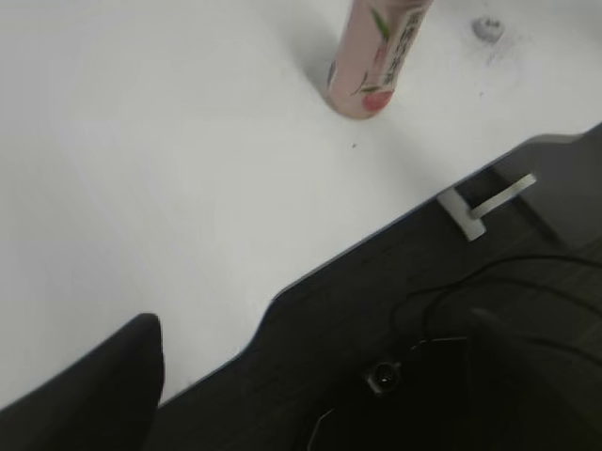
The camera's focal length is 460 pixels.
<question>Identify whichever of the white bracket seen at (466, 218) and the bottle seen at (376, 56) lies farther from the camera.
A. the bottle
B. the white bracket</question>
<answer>B. the white bracket</answer>
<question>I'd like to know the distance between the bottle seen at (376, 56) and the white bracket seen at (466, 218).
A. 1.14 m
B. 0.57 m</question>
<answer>A. 1.14 m</answer>
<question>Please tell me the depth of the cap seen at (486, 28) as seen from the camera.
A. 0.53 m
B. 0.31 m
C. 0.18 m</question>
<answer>A. 0.53 m</answer>
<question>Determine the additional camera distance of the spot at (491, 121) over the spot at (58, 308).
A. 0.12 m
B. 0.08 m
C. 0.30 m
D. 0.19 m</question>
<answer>A. 0.12 m</answer>
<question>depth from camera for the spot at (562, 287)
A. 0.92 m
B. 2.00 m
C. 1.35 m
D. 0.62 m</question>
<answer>C. 1.35 m</answer>
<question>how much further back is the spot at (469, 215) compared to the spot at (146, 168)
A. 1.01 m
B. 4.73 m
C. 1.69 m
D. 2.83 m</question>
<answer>A. 1.01 m</answer>
